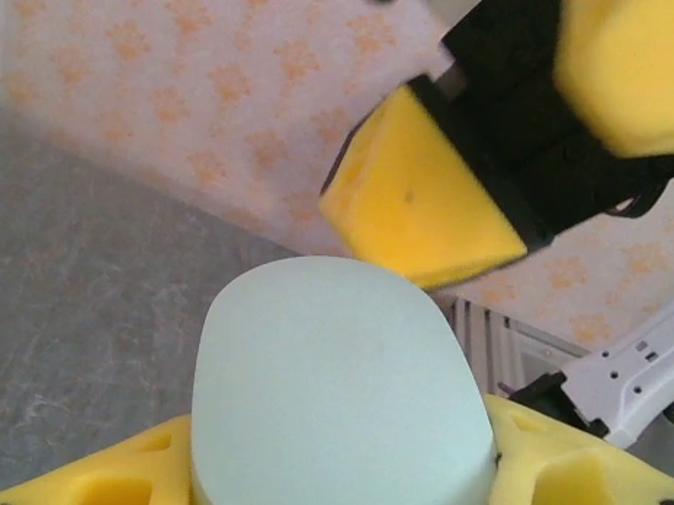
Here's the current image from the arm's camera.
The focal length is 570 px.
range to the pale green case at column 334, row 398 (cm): 7.3
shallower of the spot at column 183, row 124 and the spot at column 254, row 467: spot at column 254, row 467
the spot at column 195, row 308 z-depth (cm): 60.1
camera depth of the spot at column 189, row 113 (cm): 74.2
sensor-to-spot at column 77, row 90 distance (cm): 75.6
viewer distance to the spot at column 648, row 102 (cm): 7.8
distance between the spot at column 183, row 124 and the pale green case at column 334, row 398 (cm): 73.4
